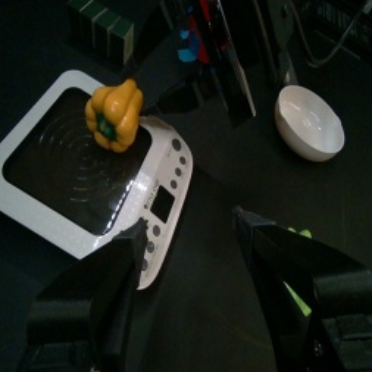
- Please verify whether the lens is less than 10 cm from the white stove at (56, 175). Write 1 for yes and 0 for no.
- 0
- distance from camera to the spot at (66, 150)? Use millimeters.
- 254 mm
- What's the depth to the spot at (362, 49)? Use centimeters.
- 69.3 cm
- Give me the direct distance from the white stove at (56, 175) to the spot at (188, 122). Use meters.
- 0.203 m
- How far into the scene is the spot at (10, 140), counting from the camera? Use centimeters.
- 23.8 cm
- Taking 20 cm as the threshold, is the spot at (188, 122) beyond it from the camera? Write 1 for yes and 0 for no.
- 1
